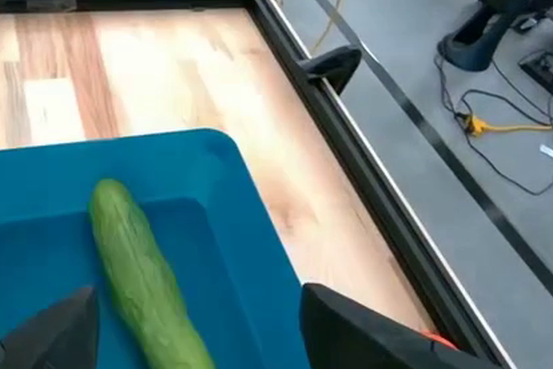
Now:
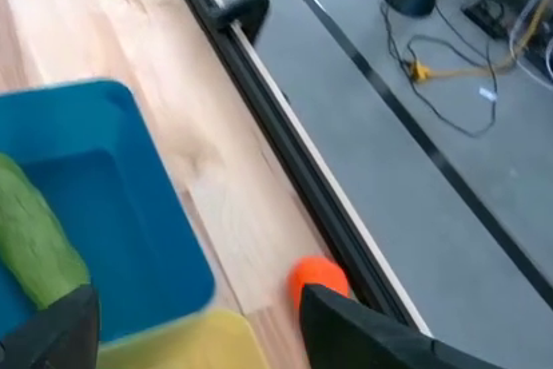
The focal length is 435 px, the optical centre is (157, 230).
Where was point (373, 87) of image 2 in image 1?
[425, 138]
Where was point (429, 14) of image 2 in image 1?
[486, 68]
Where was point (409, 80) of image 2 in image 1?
[464, 133]
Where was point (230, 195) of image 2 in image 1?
[324, 255]
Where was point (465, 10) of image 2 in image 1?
[523, 65]
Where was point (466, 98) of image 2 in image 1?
[526, 154]
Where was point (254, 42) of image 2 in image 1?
[341, 94]
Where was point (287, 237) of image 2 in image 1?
[387, 305]
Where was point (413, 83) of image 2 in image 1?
[468, 136]
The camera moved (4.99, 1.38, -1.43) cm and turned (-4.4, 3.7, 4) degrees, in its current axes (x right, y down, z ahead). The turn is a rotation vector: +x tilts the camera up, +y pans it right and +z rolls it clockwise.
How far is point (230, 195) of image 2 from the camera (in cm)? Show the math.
In image 1: (324, 255)
Lens distortion: small
Without the rotation = (324, 255) rotated by (4.4, -3.7, -4) degrees = (293, 211)
Shift in x = 293 - 230 = 63 px
Pixels from centre = 293 - 157 = 136 px
Depth = (focal length * move right - pixels from centre * move ahead) / shift = (435 * 4.99 - 136 * (-1.43)) / 63 = (2170.65 - (-194.48)) / 63 = 2365.13 / 63 = 37.5 cm
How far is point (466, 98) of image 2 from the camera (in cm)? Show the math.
In image 1: (526, 154)
Lens distortion: too large to triangulate
Depth: about 191.8 cm
